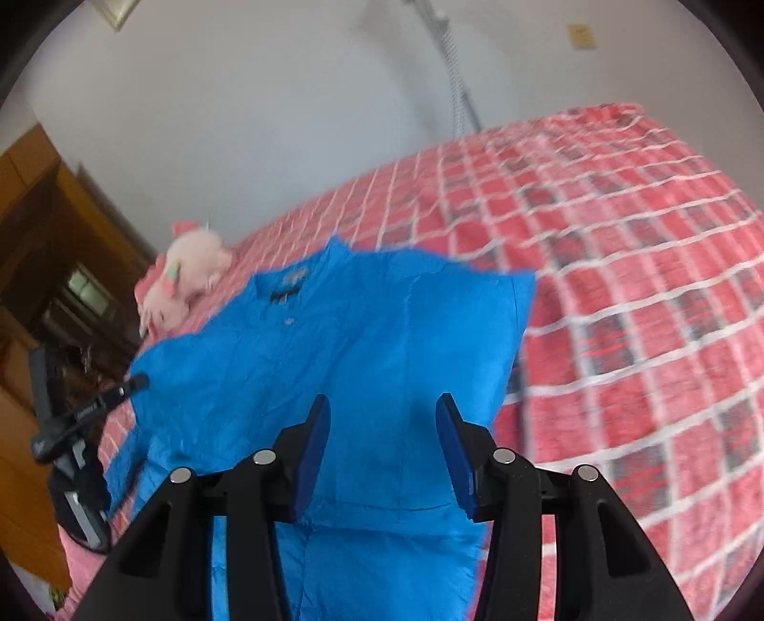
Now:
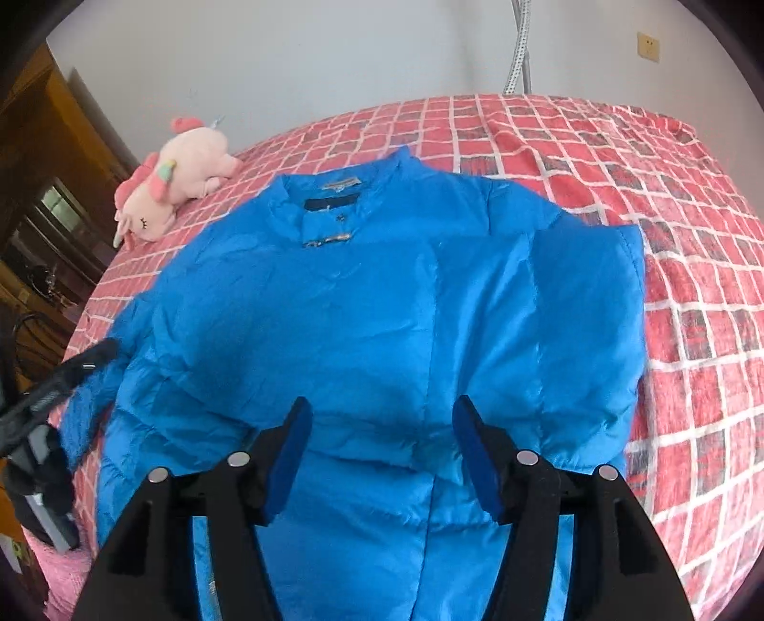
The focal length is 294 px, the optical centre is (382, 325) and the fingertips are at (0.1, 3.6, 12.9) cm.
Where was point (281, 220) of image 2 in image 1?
[253, 313]
